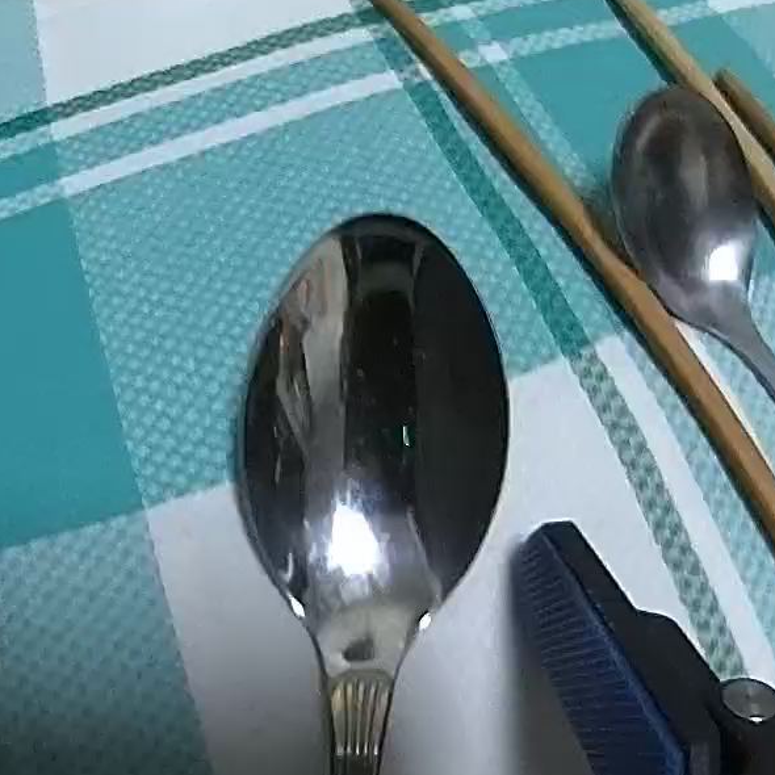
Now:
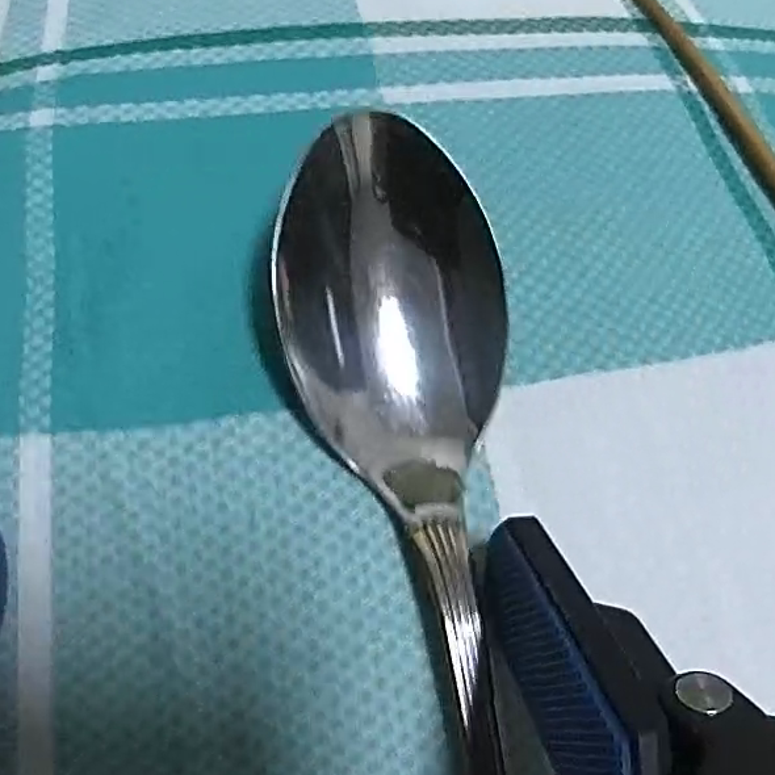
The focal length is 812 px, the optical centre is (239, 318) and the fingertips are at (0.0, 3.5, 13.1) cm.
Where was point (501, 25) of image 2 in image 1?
[197, 66]
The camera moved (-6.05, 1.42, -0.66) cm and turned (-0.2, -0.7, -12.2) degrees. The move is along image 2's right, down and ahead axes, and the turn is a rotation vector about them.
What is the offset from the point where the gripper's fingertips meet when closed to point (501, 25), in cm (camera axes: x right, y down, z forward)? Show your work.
Match in image 1: (197, 66)
Lens distortion: too large to triangulate
Depth: about 18.7 cm
Right of the camera: about 6.6 cm
Down from the camera: about -7.4 cm
Offset = (right, down, depth) - fingertips = (6.6, -7.4, 18.7) - (0.0, 3.5, 13.1) = (6.6, -10.9, 5.6) cm
Would the fingertips close on that exact spot? no
